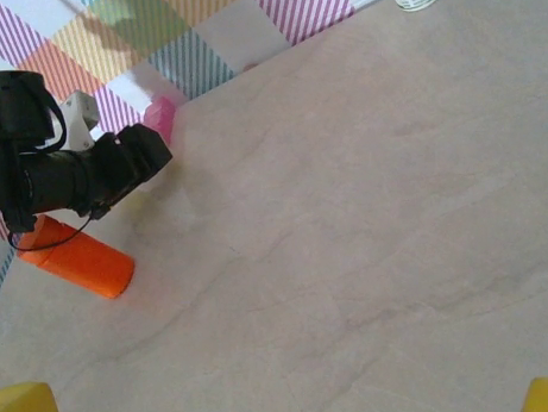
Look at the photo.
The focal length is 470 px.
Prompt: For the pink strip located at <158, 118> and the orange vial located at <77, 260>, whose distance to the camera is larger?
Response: The pink strip

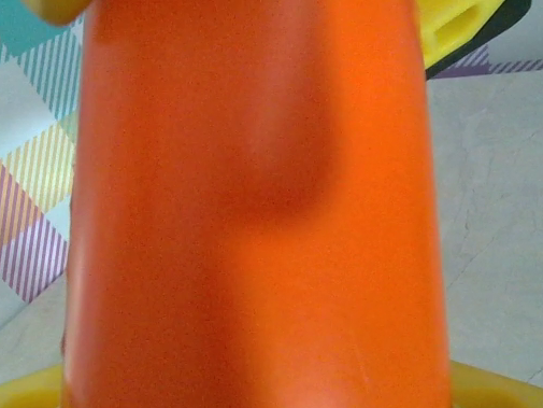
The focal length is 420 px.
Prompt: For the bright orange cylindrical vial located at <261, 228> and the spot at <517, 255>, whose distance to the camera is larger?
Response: The spot at <517, 255>

